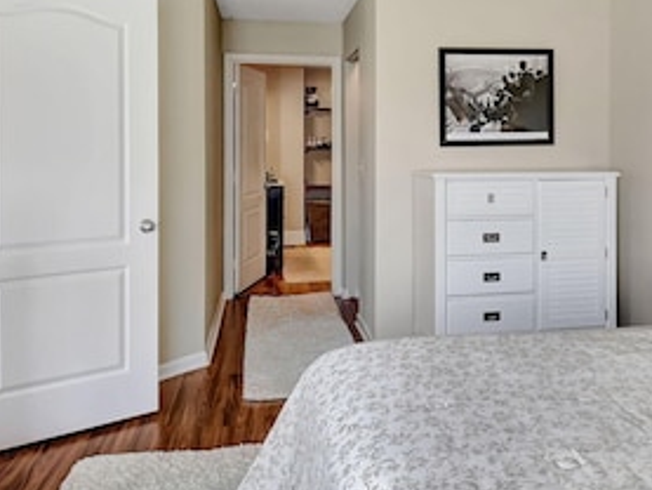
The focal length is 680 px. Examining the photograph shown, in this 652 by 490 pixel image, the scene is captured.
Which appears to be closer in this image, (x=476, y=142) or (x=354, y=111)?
(x=476, y=142)

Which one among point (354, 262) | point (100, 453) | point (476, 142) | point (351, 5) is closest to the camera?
point (100, 453)

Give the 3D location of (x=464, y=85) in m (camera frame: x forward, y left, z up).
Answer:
(3.82, -0.82, 0.93)

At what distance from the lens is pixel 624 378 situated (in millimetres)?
1531

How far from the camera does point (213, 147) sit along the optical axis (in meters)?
4.69

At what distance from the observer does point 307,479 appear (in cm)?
159

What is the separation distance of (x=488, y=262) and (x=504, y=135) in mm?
864

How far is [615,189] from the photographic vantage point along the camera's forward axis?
358 cm

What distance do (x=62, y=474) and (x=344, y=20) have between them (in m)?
3.76

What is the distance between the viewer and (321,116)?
30.0ft

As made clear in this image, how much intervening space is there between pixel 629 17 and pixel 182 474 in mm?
3277

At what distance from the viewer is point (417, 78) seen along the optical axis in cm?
380

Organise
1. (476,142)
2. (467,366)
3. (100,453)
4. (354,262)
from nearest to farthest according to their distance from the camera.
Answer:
(467,366) < (100,453) < (476,142) < (354,262)

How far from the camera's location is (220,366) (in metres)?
4.13

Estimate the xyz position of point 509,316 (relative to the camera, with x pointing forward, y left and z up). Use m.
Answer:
(3.53, -0.98, -0.38)

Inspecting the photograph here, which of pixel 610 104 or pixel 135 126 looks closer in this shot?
pixel 135 126

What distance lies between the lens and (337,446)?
1.38 m

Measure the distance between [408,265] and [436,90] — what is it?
103 cm

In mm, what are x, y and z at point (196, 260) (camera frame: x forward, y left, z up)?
(3891, 680, -66)

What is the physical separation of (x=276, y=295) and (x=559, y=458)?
4.90 metres

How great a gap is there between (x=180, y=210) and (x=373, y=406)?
259 cm

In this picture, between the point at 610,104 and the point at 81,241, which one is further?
the point at 610,104

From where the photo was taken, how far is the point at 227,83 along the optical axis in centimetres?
553
